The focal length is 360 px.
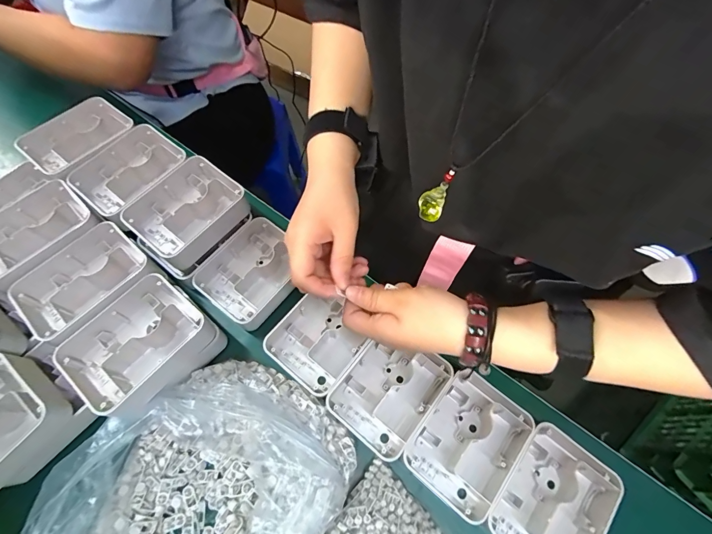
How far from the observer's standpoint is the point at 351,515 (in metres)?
0.352

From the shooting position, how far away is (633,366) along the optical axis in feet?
0.771

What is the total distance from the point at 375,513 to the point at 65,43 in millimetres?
679

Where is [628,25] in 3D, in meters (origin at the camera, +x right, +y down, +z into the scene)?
(0.099, -0.088, 0.130)

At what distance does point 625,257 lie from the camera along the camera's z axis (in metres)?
0.185

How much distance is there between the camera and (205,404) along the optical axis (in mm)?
376

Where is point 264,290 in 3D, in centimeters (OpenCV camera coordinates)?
(-12.4, 3.2, 48.7)

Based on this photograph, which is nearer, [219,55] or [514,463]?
[514,463]

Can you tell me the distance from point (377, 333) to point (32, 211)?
46.1 cm

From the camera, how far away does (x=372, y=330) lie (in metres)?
0.287

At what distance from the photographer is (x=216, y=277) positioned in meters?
0.480

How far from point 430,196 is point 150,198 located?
370 millimetres

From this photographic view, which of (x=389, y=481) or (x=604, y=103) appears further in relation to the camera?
(x=389, y=481)

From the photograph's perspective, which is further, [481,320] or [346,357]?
[346,357]

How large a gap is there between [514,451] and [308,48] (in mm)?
1299

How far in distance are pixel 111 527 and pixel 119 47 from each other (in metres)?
0.594

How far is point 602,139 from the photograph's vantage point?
15.3 centimetres

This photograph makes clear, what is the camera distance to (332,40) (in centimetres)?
32.3

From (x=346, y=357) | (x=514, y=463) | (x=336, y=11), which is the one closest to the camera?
(x=336, y=11)

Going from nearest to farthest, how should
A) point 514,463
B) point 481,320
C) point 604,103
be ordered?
point 604,103
point 481,320
point 514,463

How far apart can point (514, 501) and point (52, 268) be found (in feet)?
1.874

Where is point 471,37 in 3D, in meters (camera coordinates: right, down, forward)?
(0.055, -0.110, 0.172)

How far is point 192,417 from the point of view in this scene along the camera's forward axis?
374 mm
